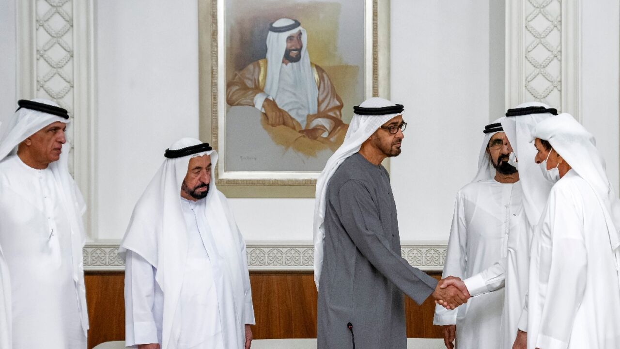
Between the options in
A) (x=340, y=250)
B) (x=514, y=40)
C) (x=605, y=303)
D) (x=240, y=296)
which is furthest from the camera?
(x=514, y=40)

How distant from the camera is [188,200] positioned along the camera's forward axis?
3877 millimetres

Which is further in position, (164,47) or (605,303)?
(164,47)

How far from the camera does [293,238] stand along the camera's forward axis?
5.48 meters

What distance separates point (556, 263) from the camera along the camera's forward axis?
2602 millimetres

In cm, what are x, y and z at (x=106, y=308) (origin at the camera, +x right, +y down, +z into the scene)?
(-166, 109, 530)

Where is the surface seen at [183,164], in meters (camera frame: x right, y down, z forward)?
(-0.74, -0.06, 3.81)

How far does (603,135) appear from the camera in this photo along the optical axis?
16.7 feet

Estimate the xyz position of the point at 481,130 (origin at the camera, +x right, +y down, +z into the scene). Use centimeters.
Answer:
(146, -37, 552)

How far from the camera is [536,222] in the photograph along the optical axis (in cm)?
304

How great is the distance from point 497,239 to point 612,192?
36.8 inches

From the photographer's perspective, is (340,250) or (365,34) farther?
(365,34)

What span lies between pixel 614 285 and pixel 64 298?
2744mm

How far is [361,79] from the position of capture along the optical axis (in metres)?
5.50

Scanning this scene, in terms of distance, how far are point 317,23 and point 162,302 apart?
9.46ft

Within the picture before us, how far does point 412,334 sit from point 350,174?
2590 mm

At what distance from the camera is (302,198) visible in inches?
217

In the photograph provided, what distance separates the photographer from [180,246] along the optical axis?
3.65 meters

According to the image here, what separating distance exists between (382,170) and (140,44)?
2.93 metres

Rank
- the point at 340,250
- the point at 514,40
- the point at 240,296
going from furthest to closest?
the point at 514,40, the point at 240,296, the point at 340,250

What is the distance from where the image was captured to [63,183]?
3771 mm

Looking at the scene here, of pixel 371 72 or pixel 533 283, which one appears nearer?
pixel 533 283

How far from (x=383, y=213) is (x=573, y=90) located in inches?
99.3
